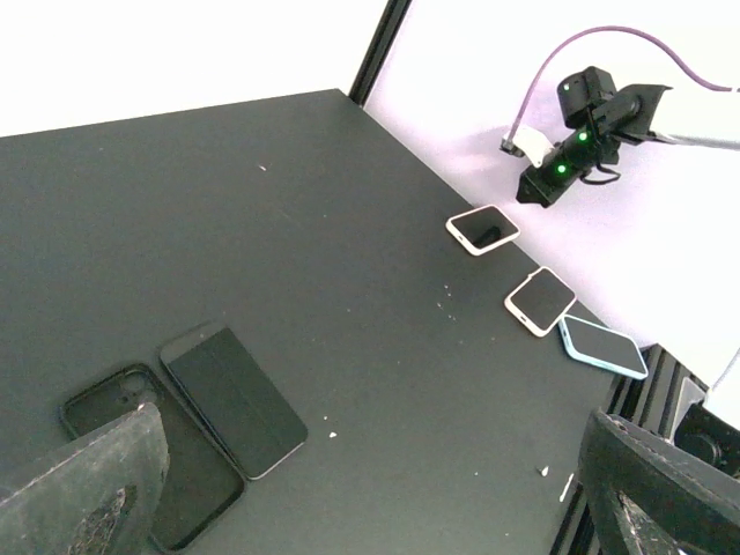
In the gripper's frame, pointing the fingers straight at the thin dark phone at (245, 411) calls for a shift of 117 mm left and 210 mm down.
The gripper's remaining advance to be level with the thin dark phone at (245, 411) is 243 mm.
